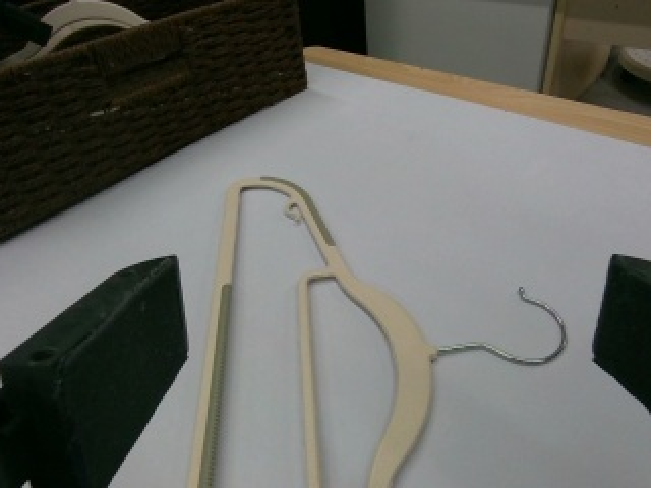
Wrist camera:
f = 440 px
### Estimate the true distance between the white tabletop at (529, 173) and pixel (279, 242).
8.4in

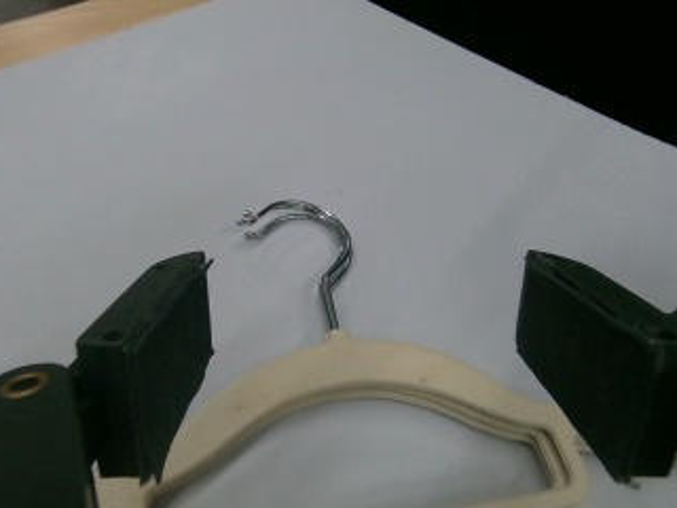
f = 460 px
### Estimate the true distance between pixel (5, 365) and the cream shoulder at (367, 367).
5.5in

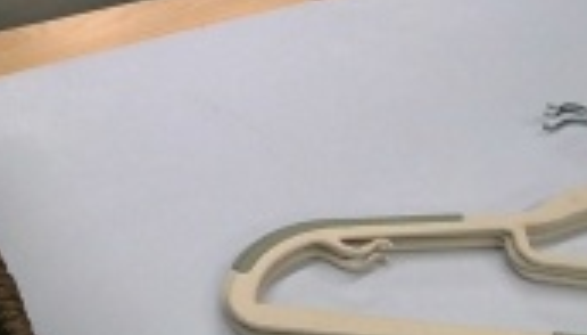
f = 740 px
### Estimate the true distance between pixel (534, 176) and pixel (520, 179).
0.4in

